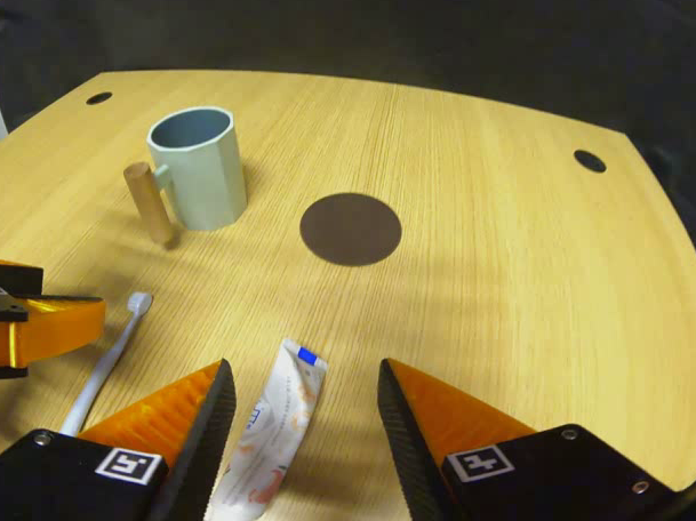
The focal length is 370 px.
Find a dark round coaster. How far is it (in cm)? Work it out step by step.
Pixel: (349, 230)
Edge pixels: (300, 230), (401, 230)
Size in the image = 401 - 300 = 101 px
Physical size ≈ 8.9 cm
Distance = focal length · physical size / size in the image = 370 · 8.9 / 101 = 32.6 cm
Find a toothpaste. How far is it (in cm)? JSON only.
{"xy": [268, 435], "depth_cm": 17.7}
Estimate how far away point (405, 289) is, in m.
0.265
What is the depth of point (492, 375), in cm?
20.4
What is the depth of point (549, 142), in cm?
40.6
